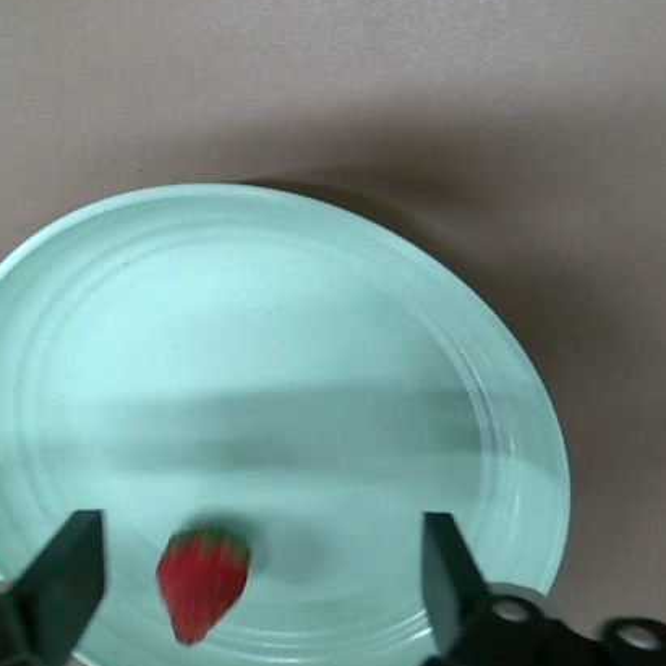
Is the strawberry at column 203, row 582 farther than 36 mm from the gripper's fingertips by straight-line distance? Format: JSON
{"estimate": true}

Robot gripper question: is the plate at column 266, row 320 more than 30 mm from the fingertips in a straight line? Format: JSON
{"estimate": true}

